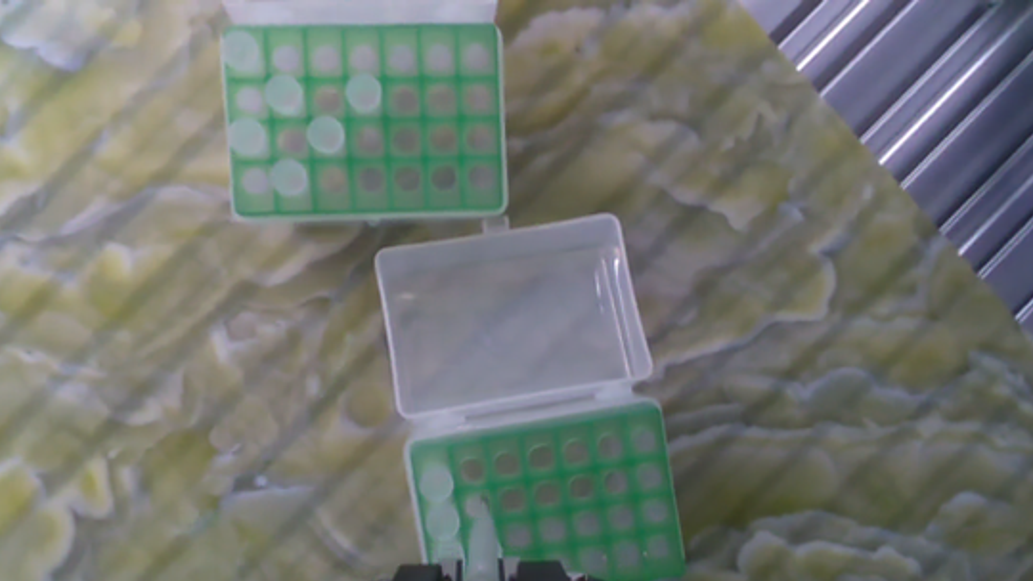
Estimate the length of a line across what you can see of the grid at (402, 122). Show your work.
Physical size ≈ 12.0 cm
Edges: (229, 124), (502, 121)
Size in pixels = √((502 - 229)² + (124 - 121)²) = 273 px
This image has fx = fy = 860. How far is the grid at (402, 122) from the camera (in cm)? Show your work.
Distance = focal length · physical size / size in pixels = 860 · 12.0 / 273 = 37.8 cm
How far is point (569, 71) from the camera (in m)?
0.526
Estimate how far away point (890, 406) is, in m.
0.561
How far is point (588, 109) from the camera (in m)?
0.529
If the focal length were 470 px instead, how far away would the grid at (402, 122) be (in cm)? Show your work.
Distance = focal length · physical size / size in pixels = 470 · 12.0 / 273 = 20.7 cm
